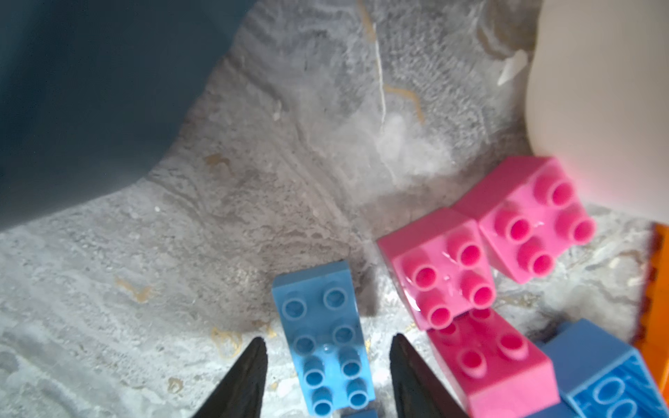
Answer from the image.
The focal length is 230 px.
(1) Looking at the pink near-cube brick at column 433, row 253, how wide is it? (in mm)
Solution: 31mm.
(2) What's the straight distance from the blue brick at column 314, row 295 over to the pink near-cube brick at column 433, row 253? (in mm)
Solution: 46mm.
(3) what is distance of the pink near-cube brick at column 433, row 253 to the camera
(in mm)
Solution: 83mm.
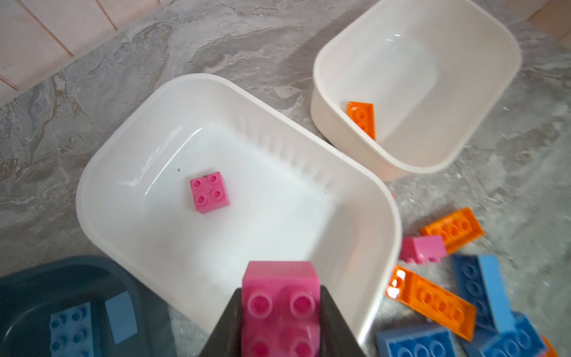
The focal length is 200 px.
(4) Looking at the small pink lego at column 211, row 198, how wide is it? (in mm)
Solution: 32mm.
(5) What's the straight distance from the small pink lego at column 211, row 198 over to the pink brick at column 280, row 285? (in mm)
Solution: 142mm.
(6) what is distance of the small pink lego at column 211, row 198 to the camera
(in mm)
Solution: 202mm.
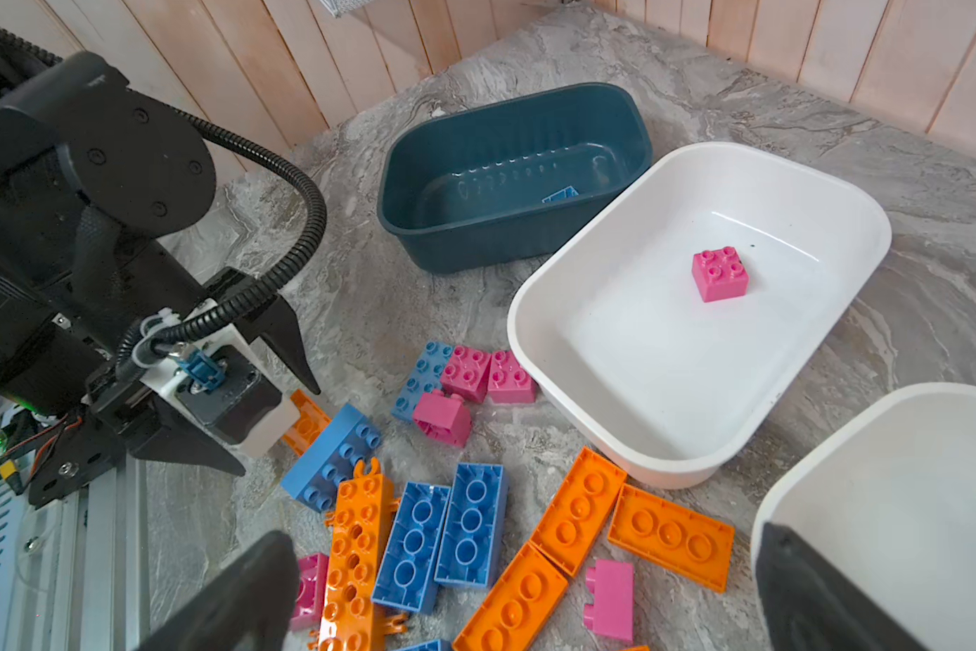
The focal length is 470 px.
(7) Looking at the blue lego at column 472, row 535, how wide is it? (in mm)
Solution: 36mm.
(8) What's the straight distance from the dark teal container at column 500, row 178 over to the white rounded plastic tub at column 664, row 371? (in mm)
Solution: 268mm.
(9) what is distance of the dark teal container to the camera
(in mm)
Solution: 507mm.
